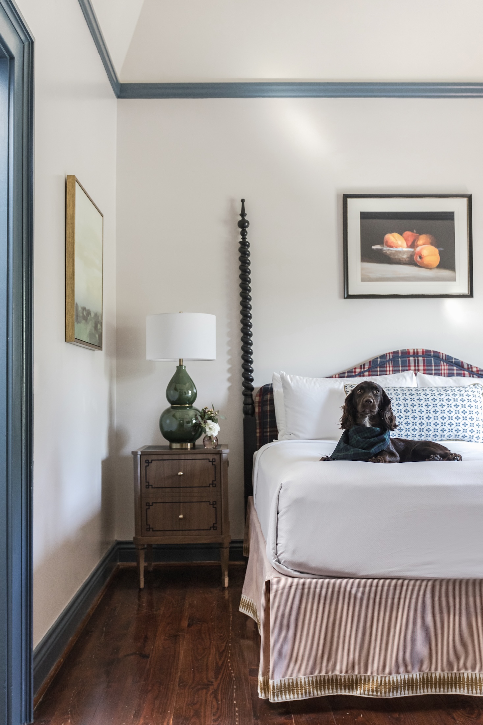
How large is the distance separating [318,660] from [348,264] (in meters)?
2.29

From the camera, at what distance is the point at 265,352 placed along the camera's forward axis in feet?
10.6

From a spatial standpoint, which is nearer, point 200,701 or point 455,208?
point 200,701

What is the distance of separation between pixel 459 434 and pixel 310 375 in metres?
0.94

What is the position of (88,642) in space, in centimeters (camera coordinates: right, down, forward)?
(-60, 109, 206)

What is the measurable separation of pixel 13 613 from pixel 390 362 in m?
2.38

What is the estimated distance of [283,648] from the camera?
1572 mm

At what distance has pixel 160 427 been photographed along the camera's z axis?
288cm

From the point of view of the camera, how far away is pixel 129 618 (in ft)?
7.54

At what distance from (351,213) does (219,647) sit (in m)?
2.50

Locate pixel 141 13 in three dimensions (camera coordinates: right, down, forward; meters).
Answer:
(-0.58, -2.01, 3.04)

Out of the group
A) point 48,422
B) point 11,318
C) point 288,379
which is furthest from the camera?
point 288,379

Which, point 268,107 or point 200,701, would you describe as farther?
point 268,107

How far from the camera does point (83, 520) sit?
8.02 feet

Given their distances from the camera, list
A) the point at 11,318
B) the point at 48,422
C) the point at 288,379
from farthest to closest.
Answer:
the point at 288,379
the point at 48,422
the point at 11,318

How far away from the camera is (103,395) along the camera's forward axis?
291 cm

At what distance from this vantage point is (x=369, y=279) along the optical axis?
3270 mm

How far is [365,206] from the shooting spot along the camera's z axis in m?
3.28

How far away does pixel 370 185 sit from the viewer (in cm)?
331

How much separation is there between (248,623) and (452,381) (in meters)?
1.71

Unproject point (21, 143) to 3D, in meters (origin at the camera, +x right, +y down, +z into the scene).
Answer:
(-0.67, -0.67, 1.62)

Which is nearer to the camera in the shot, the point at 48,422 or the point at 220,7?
the point at 48,422

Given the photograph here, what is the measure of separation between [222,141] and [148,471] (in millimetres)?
2052
